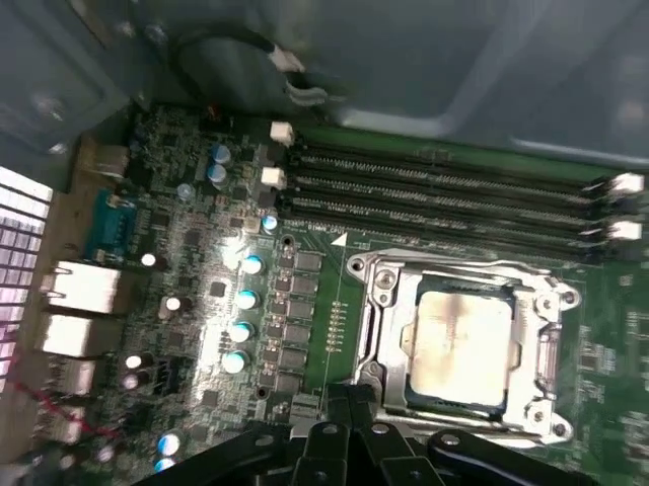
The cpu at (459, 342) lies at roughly 16.8 cm from the camera.
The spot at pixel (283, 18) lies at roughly 13.0 cm from the camera.
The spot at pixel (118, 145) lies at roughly 16.3 cm from the camera.
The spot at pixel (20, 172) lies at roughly 13.3 cm from the camera.
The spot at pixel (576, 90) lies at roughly 13.9 cm from the camera.
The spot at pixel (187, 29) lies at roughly 13.6 cm from the camera.
